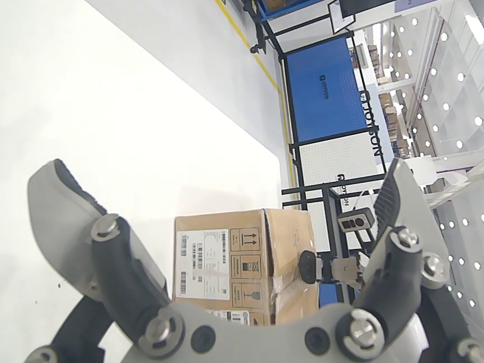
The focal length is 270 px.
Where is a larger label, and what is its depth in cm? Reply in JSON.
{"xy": [201, 251], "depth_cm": 40.6}
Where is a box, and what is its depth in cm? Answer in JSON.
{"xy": [236, 262], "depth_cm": 38.4}
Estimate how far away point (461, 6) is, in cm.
432.6
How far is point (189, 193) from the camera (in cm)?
50.1
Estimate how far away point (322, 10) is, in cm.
339.2
